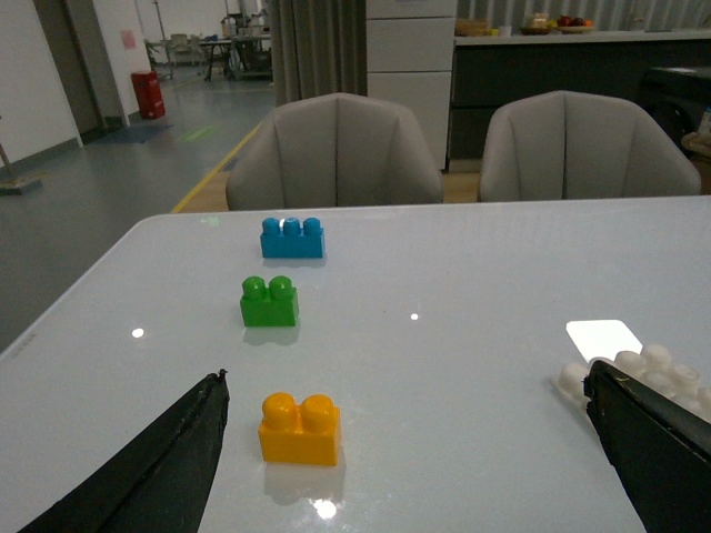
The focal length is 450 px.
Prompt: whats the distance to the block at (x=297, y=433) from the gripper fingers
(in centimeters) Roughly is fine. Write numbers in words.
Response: twenty-eight centimetres

